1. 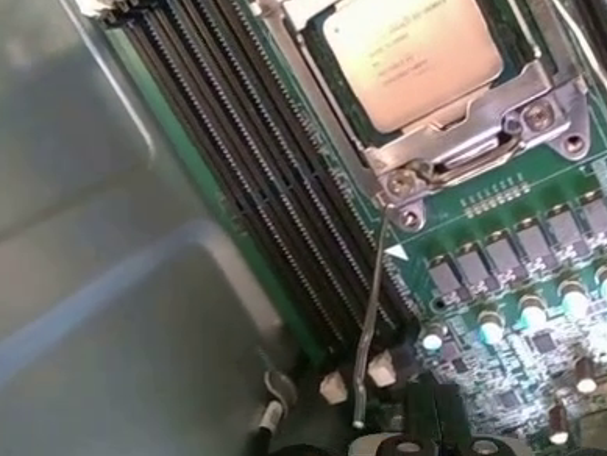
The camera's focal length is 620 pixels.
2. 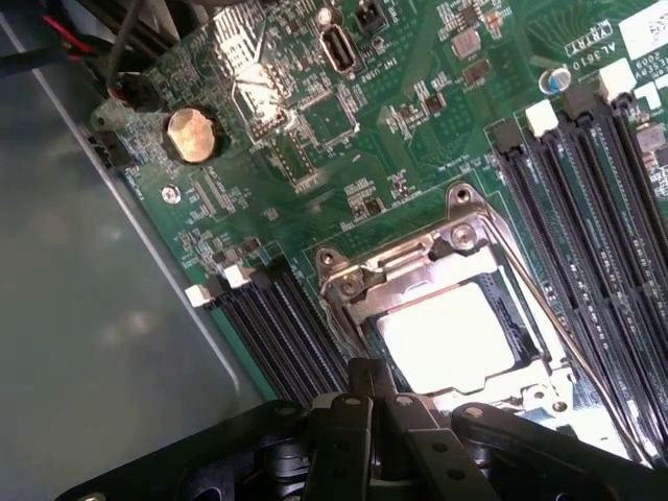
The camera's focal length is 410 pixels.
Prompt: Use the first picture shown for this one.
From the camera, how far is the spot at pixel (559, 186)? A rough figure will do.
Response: Around 7 inches.

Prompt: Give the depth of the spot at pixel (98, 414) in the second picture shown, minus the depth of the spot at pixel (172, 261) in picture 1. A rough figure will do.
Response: -3 inches.

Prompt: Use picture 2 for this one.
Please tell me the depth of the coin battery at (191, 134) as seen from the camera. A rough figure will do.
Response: Around 6 inches.

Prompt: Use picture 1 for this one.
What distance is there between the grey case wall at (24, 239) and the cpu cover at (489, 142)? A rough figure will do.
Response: Around 5 inches.

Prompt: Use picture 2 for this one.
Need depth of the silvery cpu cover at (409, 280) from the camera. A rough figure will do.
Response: Around 6 inches.

